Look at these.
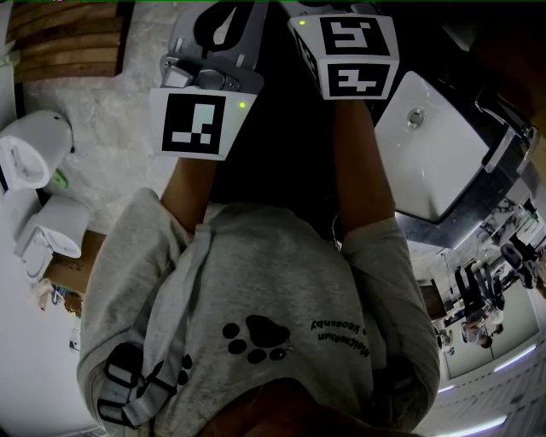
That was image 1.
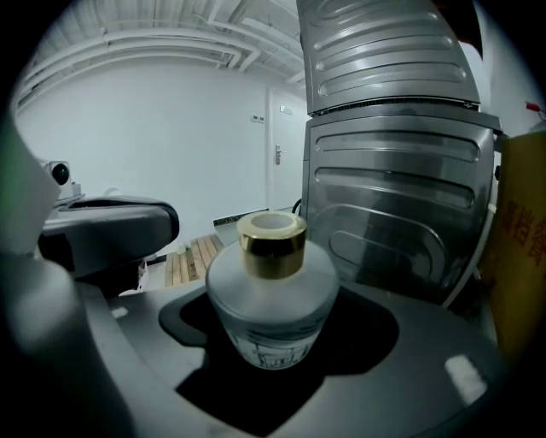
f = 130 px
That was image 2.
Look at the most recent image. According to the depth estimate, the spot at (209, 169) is 1.42 meters from the camera.
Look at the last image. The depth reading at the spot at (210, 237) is 1.58 meters.
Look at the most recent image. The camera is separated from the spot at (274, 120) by 1.71 meters.
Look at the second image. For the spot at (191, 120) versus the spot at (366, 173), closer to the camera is the spot at (366, 173).
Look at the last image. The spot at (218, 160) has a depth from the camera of 1.45 meters.
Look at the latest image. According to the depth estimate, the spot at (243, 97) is 1.34 meters from the camera.
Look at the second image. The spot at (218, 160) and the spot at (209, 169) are 0.16 meters apart.
